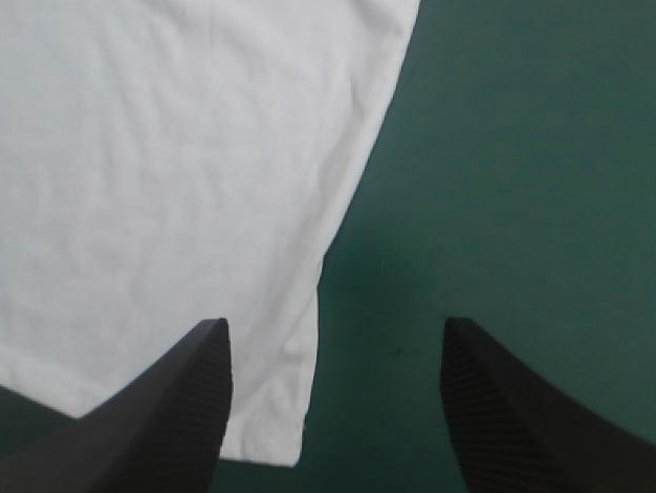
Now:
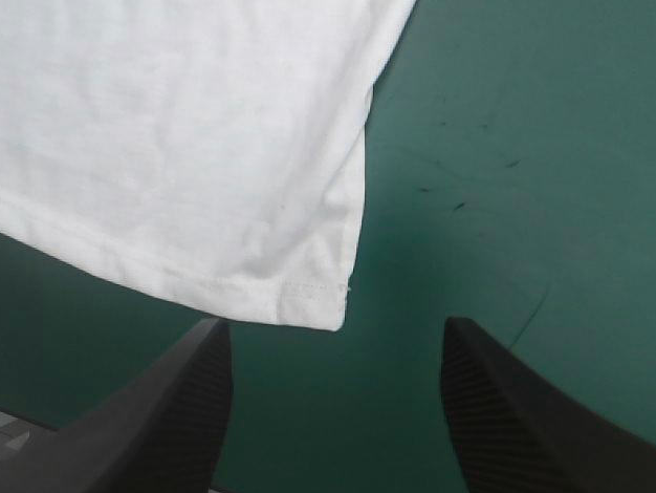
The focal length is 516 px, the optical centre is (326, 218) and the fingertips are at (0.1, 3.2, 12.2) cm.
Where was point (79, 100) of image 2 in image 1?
[61, 258]
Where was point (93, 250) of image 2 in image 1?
[73, 393]
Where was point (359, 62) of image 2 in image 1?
[312, 236]
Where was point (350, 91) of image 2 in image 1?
[304, 260]
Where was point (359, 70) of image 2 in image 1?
[312, 243]
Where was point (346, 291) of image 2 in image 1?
[302, 429]
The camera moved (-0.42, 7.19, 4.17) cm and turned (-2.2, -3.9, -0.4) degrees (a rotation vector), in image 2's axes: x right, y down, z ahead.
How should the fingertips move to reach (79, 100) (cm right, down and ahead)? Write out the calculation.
Same point in image 1: (61, 258)
Lens distortion: small
With the camera's turn undone = (61, 258) rotated by (2.2, 3.9, 0.4) degrees = (104, 235)
Shift in y = 235 - 100 = 135 px
Pixels from centre = 235 - 218 = 17 px
Depth = (focal length * move down - pixels from centre * move ahead) / shift = (516 * 7.19 - 17 * 4.17) / 135 = (3710.04 - 70.89) / 135 = 3639.15 / 135 = 27.0 cm
Right of the camera = (x - centre x) * depth / focal length = (79 - 326) * 27.0 / 516 = -12.9 cm
Down from the camera = (y - centre y) * depth / focal length = (100 - 218) * 27.0 / 516 = -6.2 cm
Offset = (right, down, depth) - fingertips = (-12.9, -6.2, 27.0) - (0.1, 3.2, 12.2) = (-13.0, -9.4, 14.8) cm
If I closed now, would that point be between the fingertips? no
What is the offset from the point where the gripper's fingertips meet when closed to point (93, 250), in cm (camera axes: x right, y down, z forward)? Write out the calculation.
Same point in image 1: (73, 393)
Lens distortion: small
With the camera's turn undone = (73, 393) rotated by (2.2, 3.9, 0.4) degrees = (117, 365)
Shift in y = 365 - 250 = 115 px
Pixels from centre = 365 - 218 = 147 px
Depth = (focal length * move down - pixels from centre * move ahead) / shift = (516 * 7.19 - 147 * 4.17) / 115 = (3710.04 - 612.99) / 115 = 3097.05 / 115 = 26.9 cm
Right of the camera = (x - centre x) * depth / focal length = (93 - 326) * 26.9 / 516 = -12.1 cm
Down from the camera = (y - centre y) * depth / focal length = (250 - 218) * 26.9 / 516 = 1.7 cm
Offset = (right, down, depth) - fingertips = (-12.1, 1.7, 26.9) - (0.1, 3.2, 12.2) = (-12.2, -1.5, 14.7) cm
If I closed now, would that point be between the fingertips? no
